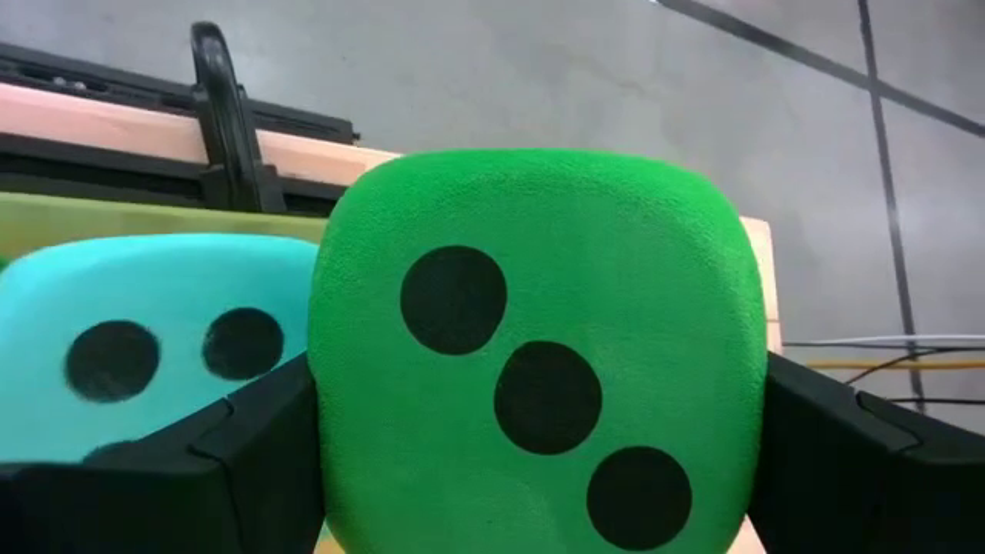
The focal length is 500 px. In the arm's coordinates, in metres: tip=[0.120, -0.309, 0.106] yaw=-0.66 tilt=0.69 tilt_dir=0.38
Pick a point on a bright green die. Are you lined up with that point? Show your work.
Bright green die: pixel (537, 354)
Going straight down, the gripper lands at: (539, 361)
Error right in the picture ≈ -0.016 m
Error up in the picture ≈ -0.001 m
Picture right, in the arm's axes = (cos(yaw), sin(yaw)) = (cos(-0.66), sin(-0.66)) = (0.790, -0.613)
Picture up, in the arm's axes = (-sin(yaw), cos(yaw)) = (0.613, 0.790)
Move = error right × picture right + error up × picture up = -0.016 × (0.790, -0.613) + (-0.001) × (0.613, 0.790) = (-0.013, 0.009) m
Goal = tip + move = (0.120, -0.309) + (-0.013, 0.009) = (0.107, -0.300) m
Length of the move = √((-0.013)² + 0.009²) = 0.016 m
Lined up (within 0.02 m)? 0.016 < 0.02, so yes
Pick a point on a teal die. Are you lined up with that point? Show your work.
Teal die: pixel (154, 347)
Going straight down, the gripper lands at: (539, 361)
Error right in the picture ≈ -0.079 m
Error up in the picture ≈ 0.002 m
Picture right, in the arm's axes = (cos(yaw), sin(yaw)) = (cos(-0.66), sin(-0.66)) = (0.790, -0.613)
Picture up, in the arm's axes = (-sin(yaw), cos(yaw)) = (0.613, 0.790)
Move = error right × picture right + error up × picture up = -0.079 × (0.790, -0.613) + 0.002 × (0.613, 0.790) = (-0.061, 0.050) m
Goal = tip + move = (0.120, -0.309) + (-0.061, 0.050) = (0.059, -0.259) m
Length of the move = √((-0.061)² + 0.050²) = 0.079 m
Lined up (within 0.02 m)? 0.079 ≥ 0.02, so no
